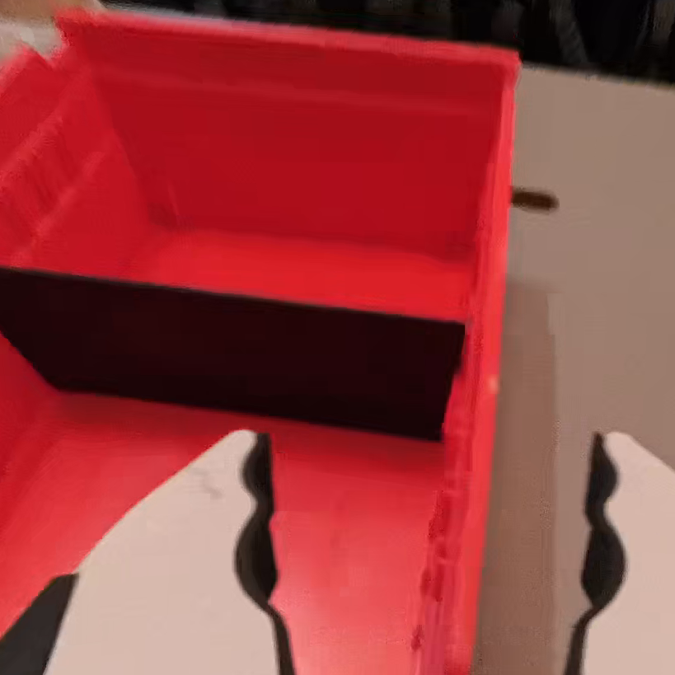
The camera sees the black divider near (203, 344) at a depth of 280 millimetres.
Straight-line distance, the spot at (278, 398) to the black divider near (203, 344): 39 millimetres.
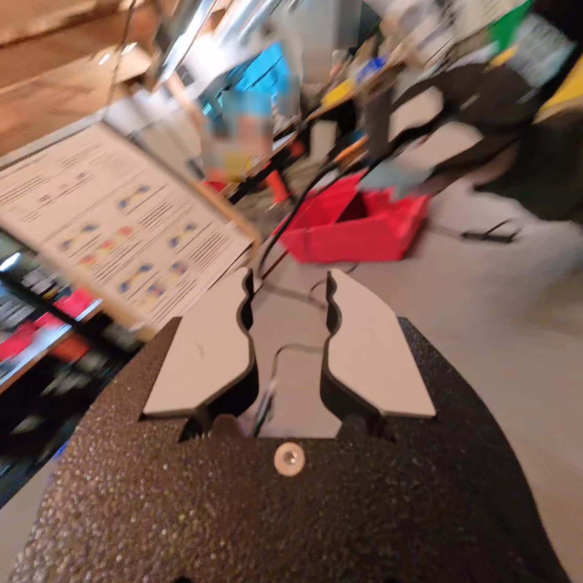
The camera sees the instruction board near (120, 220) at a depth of 497 millimetres.
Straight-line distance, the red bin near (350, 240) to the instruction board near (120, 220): 462 millimetres.
